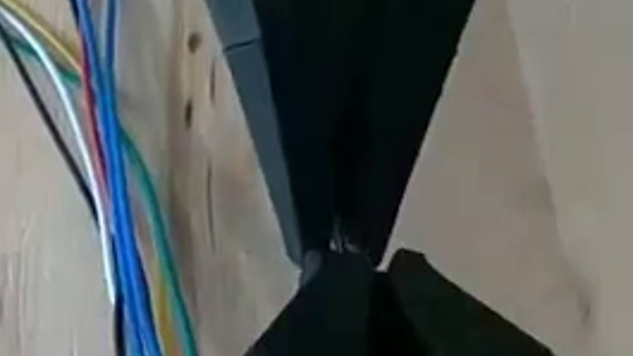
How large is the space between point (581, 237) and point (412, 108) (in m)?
0.090

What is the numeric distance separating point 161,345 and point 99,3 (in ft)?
0.346

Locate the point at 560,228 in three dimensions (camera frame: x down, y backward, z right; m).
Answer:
(0.012, -0.185, 0.057)

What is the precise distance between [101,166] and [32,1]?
6.4 centimetres

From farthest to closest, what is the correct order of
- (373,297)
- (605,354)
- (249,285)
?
(249,285) > (605,354) > (373,297)

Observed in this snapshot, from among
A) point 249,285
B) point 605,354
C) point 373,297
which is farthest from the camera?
point 249,285

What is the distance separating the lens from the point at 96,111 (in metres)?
0.220

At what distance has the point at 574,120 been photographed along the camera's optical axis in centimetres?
19.1

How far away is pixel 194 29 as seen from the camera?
0.727ft

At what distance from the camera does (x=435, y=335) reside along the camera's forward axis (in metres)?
0.079

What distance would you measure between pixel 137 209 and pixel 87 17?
0.208 feet

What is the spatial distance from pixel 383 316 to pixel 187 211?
0.123 m

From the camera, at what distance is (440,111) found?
0.653 ft

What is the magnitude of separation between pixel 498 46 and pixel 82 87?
11.8 centimetres

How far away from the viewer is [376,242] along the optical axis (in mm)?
115

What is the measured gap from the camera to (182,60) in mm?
220

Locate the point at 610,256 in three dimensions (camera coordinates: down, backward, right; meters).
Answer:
(0.018, -0.181, 0.068)

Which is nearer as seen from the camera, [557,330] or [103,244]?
[557,330]

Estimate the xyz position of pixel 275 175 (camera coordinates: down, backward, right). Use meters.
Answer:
(0.000, -0.114, -0.006)

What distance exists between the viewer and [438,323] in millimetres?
81

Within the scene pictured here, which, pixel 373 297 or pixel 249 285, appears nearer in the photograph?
pixel 373 297

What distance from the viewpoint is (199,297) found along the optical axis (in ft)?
0.652
